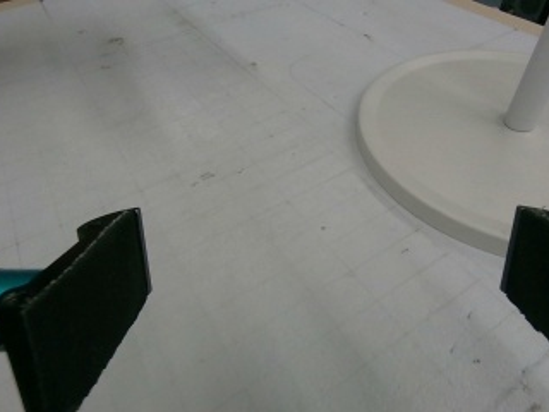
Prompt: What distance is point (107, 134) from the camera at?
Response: About 27.5 cm from the camera.

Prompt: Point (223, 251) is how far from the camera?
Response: The camera is 19.8 cm from point (223, 251).

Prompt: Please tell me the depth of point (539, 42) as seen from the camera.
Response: 20.4 cm, roughly.

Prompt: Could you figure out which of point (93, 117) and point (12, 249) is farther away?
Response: Point (93, 117) is farther.

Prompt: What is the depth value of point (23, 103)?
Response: Somewhere near 31.1 cm.

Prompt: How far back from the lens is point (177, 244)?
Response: Its depth is about 20.4 cm.

